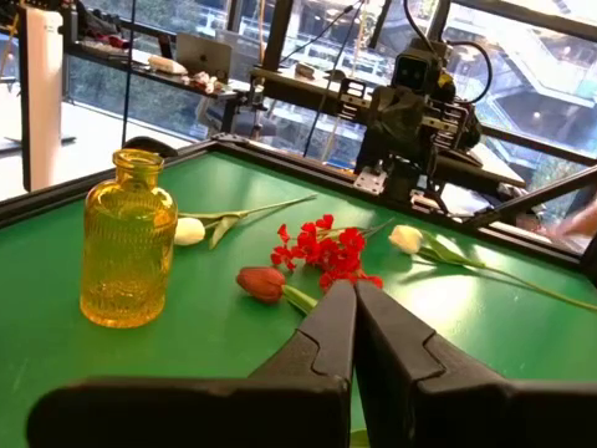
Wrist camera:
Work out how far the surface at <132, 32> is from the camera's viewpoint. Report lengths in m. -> 2.232
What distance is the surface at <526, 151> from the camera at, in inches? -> 124.0
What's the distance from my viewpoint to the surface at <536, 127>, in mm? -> 3088
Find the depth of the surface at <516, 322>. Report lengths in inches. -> 19.2
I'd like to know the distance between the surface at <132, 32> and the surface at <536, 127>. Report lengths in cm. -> 292.4
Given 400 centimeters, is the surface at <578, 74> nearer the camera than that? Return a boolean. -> True
